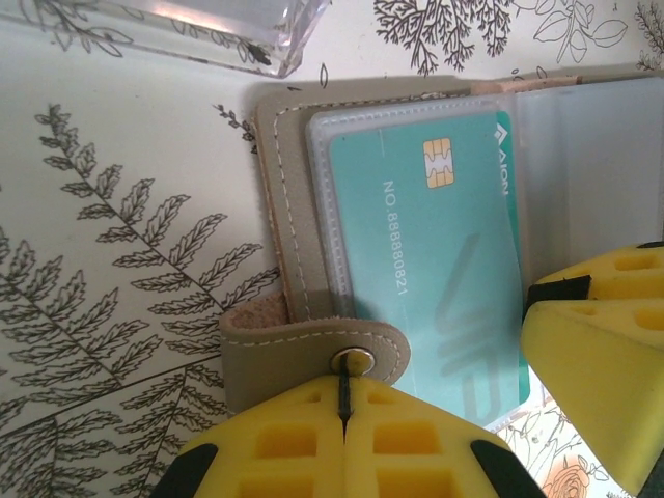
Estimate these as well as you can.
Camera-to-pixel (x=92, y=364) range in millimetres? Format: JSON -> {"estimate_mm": 74}
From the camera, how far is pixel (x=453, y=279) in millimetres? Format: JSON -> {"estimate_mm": 101}
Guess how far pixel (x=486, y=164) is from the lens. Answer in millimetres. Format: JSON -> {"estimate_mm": 102}
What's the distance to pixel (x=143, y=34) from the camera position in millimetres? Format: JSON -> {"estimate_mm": 71}
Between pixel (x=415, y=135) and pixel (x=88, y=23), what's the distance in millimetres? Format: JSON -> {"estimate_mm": 66}
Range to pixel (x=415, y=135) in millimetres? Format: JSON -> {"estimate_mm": 92}
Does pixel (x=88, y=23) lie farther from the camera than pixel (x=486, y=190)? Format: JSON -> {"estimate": false}
